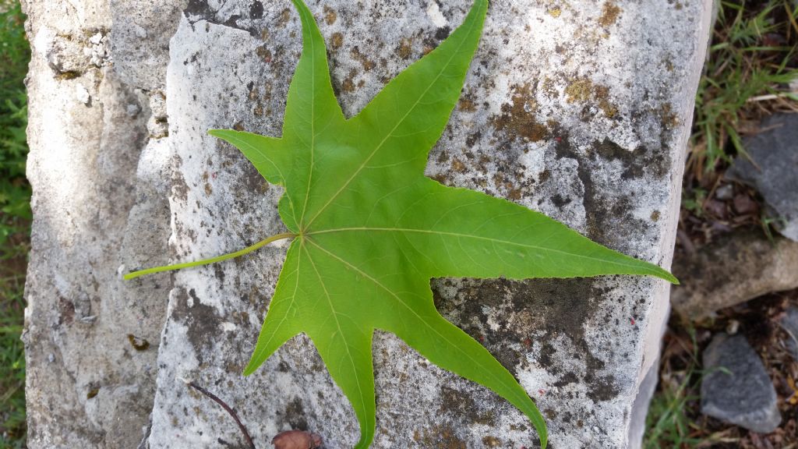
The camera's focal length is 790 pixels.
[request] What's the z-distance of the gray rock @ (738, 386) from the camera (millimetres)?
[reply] 406
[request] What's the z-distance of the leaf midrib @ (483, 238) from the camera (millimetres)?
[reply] 229
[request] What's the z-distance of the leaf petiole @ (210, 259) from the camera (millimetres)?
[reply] 268
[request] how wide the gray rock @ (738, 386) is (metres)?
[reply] 0.038
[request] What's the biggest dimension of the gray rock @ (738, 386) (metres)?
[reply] 0.055
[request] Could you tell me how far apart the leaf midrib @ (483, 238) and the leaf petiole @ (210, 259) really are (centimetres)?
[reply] 9.6
